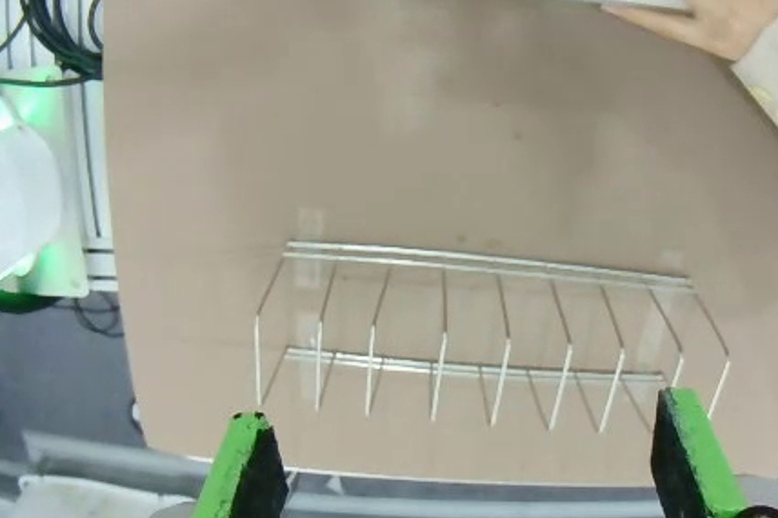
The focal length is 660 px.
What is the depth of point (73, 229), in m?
0.581
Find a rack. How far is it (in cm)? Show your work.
Location: (520, 333)
Edge pixels: (254, 323), (729, 357)
Size in pixels = sqrt((729 - 254)^2 + (357 - 323)^2) = 476 px
Actual size ≈ 38.1 cm
Depth = focal length * actual size / size in pixels = 660 * 38.1 / 476 = 52.8 cm
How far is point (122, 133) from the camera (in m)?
0.417
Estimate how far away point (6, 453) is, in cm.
162.2
